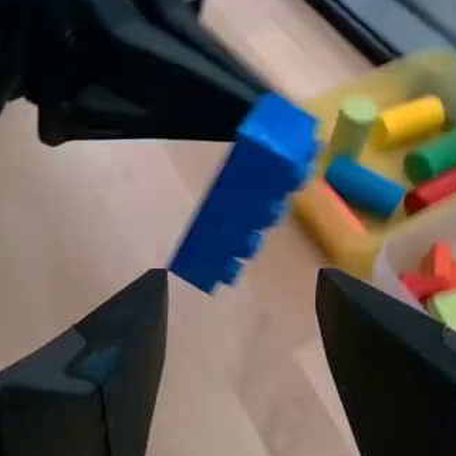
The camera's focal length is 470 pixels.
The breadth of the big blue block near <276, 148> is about 2.0 centimeters.
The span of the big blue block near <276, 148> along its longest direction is 6.3 centimeters.
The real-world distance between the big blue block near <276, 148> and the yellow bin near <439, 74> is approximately 35.6 centimeters.
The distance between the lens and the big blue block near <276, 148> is 12.1 centimeters.
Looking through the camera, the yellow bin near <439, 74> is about 40.3 centimeters away.
